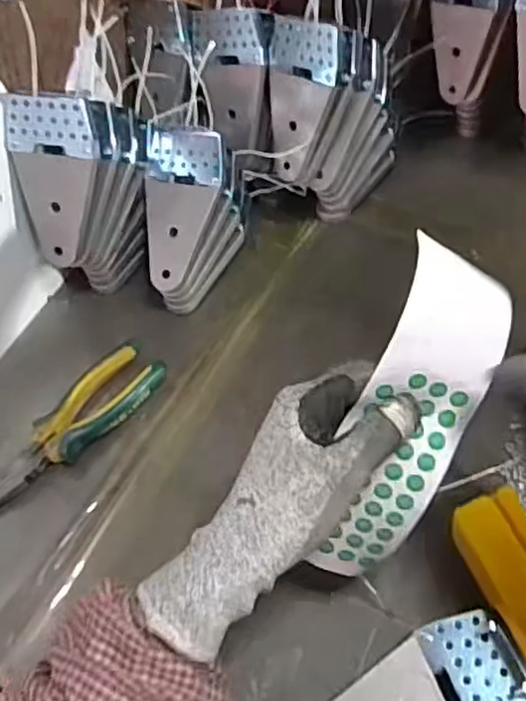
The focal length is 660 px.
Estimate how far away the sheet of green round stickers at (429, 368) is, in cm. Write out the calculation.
Edges: (471, 264), (345, 577)
Actual size: about 18.6 cm
Size in the image = sqrt((471 - 345)^2 + (577 - 264)^2) = 337 px
Depth = focal length * actual size / size in the image = 660 * 18.6 / 337 = 36.4 cm
